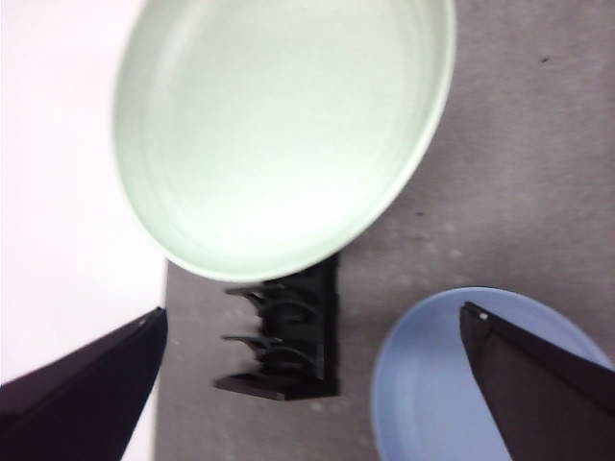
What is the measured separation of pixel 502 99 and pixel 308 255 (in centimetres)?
25.0

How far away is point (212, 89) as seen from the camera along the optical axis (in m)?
0.29

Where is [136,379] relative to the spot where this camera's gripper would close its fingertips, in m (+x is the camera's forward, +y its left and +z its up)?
(-0.021, 0.045, -0.011)

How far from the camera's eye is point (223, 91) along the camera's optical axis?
0.954ft

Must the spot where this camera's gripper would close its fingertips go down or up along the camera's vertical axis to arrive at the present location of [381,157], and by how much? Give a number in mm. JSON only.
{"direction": "up", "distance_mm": 68}

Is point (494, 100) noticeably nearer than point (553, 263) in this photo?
No

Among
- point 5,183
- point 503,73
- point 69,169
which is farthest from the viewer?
point 69,169

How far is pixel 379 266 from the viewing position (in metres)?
0.45

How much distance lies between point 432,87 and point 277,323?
1.164ft

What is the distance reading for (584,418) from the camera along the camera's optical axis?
0.271 ft

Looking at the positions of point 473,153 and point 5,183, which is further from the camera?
point 5,183

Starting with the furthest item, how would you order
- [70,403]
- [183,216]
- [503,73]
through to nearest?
1. [503,73]
2. [183,216]
3. [70,403]

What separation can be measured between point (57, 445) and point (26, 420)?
0.45 inches

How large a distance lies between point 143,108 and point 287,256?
0.497ft

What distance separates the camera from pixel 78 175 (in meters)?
0.69

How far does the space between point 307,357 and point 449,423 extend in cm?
15.4

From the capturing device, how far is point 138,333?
0.11 metres

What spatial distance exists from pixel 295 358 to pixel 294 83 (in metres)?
0.31

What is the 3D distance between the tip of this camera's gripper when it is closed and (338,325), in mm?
348

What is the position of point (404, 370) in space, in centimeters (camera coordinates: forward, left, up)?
(39.2, -8.0, -12.5)

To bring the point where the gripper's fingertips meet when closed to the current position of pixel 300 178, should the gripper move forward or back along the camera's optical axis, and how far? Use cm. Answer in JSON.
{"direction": "forward", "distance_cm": 12.7}

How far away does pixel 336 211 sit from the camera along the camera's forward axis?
9.68 inches

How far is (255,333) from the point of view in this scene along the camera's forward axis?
57.4 cm

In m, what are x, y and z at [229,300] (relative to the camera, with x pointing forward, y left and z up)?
(0.629, 0.124, -0.100)

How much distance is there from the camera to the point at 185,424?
65.6 cm

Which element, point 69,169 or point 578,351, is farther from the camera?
point 69,169

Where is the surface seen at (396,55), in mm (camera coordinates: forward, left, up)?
(244, -45, 98)
